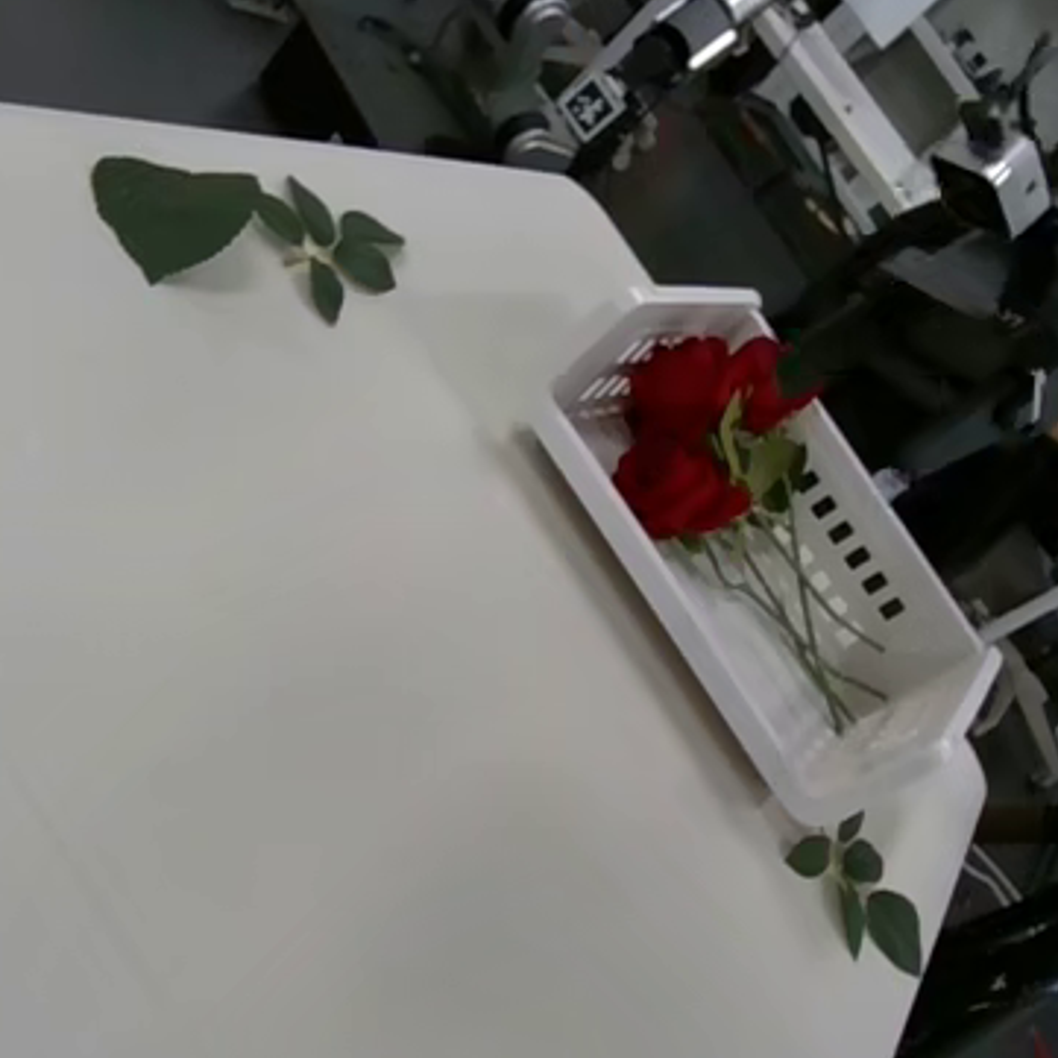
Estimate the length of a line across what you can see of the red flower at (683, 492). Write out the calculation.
True size ≈ 8.1 cm
Edges: (644, 438), (711, 531)
Apparent size = sqrt((711 - 644)^2 + (531 - 438)^2) = 115 px
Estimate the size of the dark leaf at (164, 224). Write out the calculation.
True size ≈ 6.8 cm
Edges: (101, 215), (235, 234)
Apparent size = sqrt((235 - 101)^2 + (234 - 215)^2) = 135 px
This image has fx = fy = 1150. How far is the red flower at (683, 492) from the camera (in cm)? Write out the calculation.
Distance = focal length * true size / apparent size = 1150 * 8.1 / 115 = 81.0 cm
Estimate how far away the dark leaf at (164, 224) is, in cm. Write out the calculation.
Distance = focal length * true size / apparent size = 1150 * 6.8 / 135 = 57.9 cm
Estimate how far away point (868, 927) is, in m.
0.778
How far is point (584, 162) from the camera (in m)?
2.467
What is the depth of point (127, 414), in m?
0.533
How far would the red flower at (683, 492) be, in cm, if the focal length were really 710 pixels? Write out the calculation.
Distance = focal length * true size / apparent size = 710 * 8.1 / 115 = 50.0 cm
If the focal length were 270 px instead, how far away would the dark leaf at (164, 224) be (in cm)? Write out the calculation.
Distance = focal length * true size / apparent size = 270 * 6.8 / 135 = 13.6 cm
